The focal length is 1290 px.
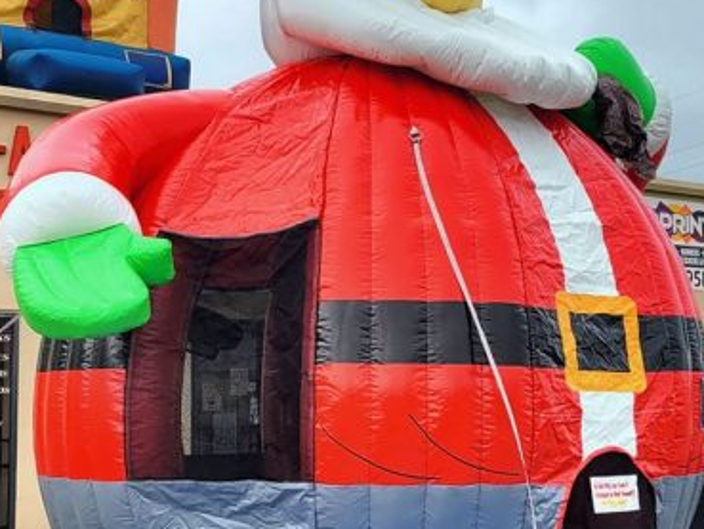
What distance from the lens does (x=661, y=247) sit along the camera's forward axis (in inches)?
244

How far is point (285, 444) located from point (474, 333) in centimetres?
90

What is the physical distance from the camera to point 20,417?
11.4 metres

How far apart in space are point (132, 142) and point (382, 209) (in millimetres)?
1148

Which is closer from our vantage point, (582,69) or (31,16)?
(582,69)

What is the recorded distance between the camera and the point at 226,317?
550 centimetres

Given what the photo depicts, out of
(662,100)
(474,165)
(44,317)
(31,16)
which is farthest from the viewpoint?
(31,16)

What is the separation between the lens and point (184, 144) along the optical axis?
19.3 feet

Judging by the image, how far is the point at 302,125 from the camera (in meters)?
5.71

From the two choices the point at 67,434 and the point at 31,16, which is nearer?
the point at 67,434

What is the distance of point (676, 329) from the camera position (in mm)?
5930

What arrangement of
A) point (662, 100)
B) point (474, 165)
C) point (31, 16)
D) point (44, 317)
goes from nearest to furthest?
point (44, 317) < point (474, 165) < point (662, 100) < point (31, 16)

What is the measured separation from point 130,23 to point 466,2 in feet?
26.9

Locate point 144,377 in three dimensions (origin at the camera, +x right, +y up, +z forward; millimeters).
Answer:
(-877, -475, 5461)

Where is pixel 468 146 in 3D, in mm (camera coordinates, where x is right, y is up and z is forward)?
(513, 521, 5668)

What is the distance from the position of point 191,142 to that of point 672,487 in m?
2.67

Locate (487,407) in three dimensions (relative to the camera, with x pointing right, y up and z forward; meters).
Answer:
(0.55, -0.58, 5.19)

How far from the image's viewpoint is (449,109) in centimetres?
581

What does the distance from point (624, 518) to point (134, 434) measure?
2.11m

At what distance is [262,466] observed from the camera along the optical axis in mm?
5314

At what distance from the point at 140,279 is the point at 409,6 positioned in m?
1.82

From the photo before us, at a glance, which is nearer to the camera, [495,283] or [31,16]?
[495,283]

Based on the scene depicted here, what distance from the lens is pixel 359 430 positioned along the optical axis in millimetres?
5103
